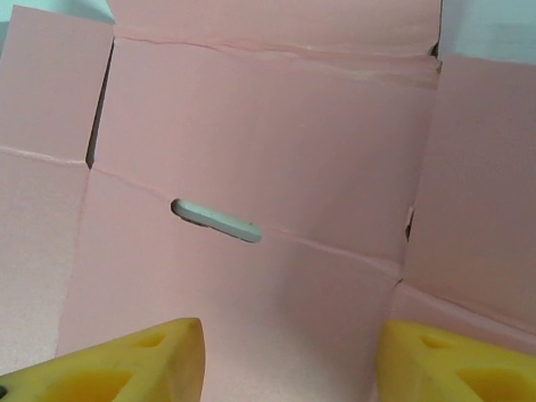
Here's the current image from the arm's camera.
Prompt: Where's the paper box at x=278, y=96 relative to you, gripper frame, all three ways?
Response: 0.8 cm to the left, then 3.9 cm up, then 4.2 cm forward

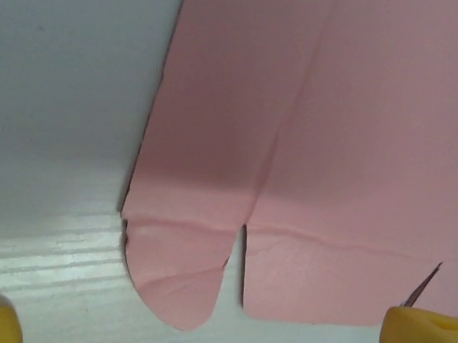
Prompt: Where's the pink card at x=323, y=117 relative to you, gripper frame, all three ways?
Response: 3.9 cm to the right, then 4.0 cm up, then 5.1 cm forward

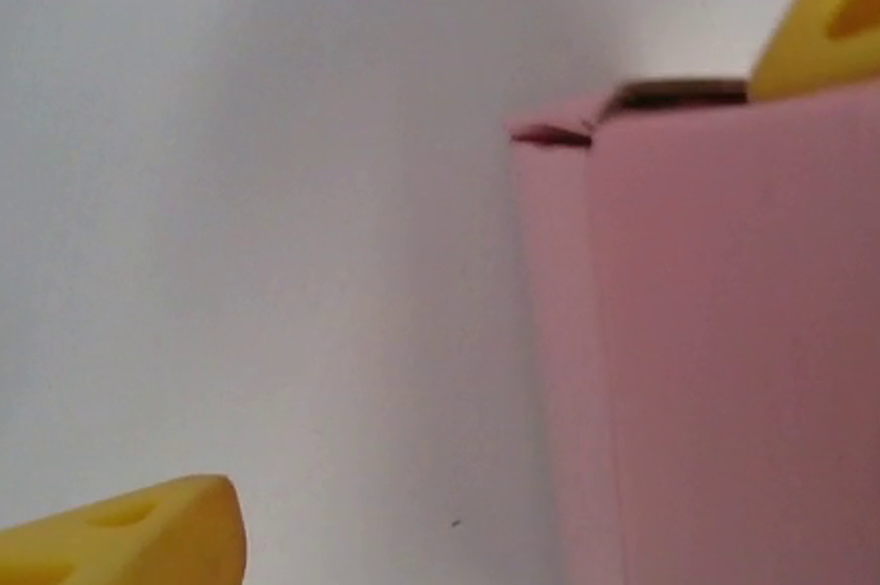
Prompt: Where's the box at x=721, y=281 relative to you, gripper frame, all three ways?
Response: 1.3 cm to the right, then 3.9 cm up, then 1.0 cm back

